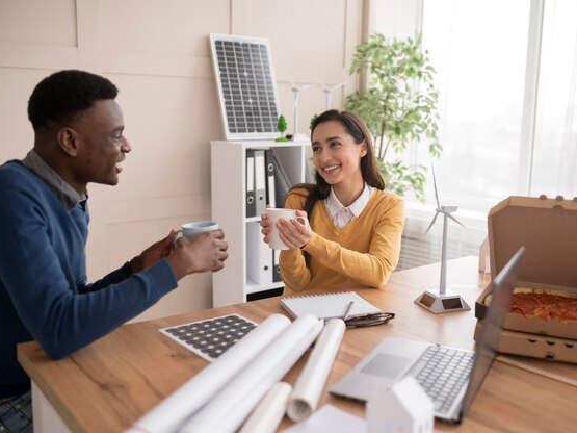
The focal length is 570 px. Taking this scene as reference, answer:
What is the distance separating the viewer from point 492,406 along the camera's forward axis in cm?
103

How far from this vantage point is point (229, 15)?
3220mm

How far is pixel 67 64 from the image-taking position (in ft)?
8.94

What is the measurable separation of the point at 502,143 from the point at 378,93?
2.72 ft

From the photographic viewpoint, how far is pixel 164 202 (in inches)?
123

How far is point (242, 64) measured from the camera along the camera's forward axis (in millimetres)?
3226

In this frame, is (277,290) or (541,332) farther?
(277,290)

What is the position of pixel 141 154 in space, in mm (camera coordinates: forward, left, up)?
(3030, 776, 328)

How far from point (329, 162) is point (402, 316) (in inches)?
30.2

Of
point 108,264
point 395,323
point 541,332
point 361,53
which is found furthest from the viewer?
point 361,53

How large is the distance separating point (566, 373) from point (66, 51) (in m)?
2.50

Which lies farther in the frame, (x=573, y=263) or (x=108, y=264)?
(x=108, y=264)

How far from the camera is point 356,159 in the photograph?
2.16 meters

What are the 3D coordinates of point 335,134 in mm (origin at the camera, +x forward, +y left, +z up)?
(2131, -176, 307)

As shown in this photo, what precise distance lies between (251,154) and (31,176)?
1783 mm

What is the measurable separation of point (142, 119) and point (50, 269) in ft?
6.40

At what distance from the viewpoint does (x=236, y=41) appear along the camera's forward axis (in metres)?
3.23

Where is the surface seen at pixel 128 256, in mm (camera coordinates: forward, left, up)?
(3034, 848, -212)

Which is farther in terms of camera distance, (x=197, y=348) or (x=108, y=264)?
(x=108, y=264)

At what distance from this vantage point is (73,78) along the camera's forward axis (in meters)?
1.33

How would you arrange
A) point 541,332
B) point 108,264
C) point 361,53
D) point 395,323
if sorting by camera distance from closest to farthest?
point 541,332
point 395,323
point 108,264
point 361,53

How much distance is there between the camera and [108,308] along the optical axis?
46.2 inches

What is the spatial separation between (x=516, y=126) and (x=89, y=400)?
120 inches
